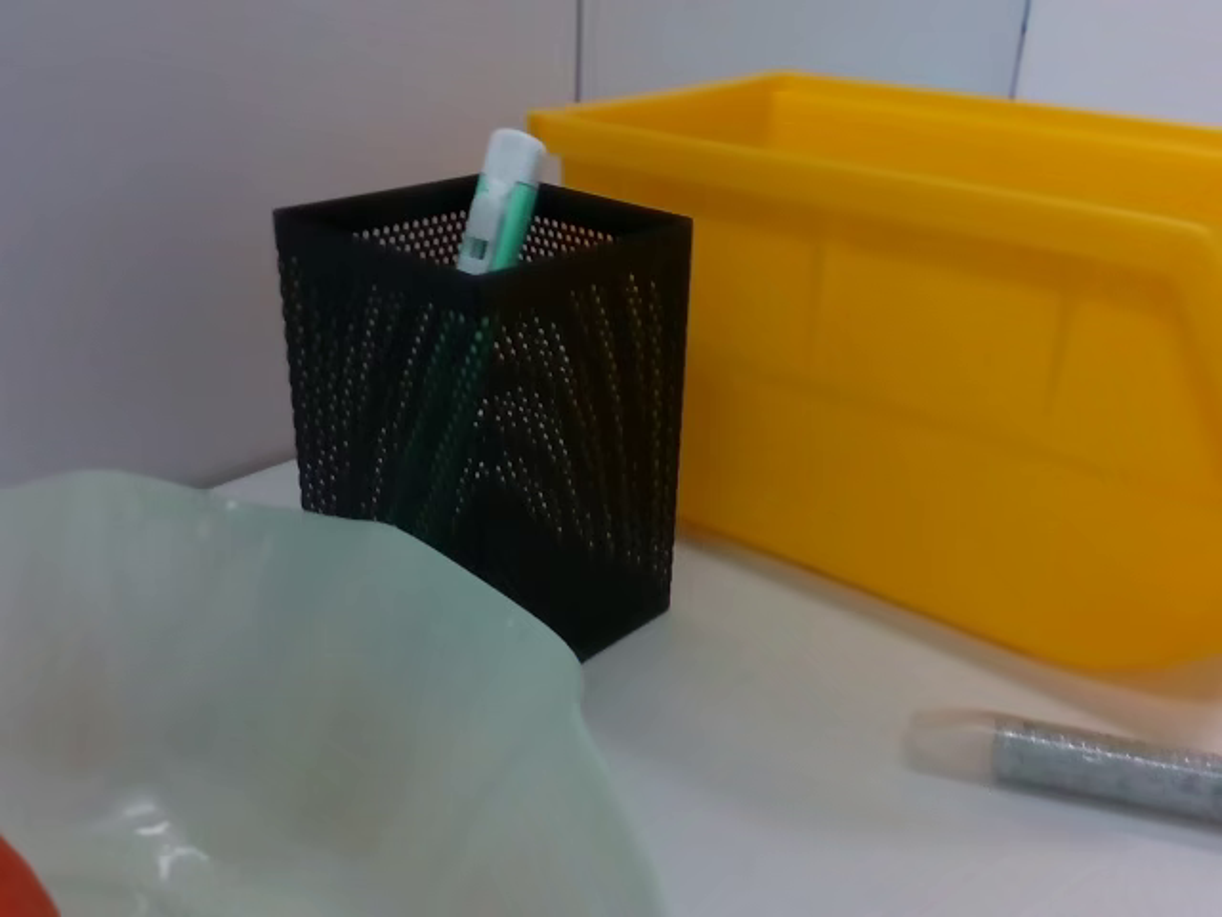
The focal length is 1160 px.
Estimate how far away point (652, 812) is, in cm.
25.4
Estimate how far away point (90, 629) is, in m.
0.25
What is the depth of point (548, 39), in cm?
42.8
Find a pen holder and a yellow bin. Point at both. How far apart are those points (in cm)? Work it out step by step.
Pen holder: pixel (489, 415), depth ≈ 24.9 cm
Yellow bin: pixel (951, 409), depth ≈ 29.1 cm
Difference in the image plane ≈ 11.1 cm
Depth difference = 29.1 - 24.9 = 4.2 cm
Distance = √(difference in the image plane² + depth difference²) = √(11.1² + 4.2²) = 11.9 cm
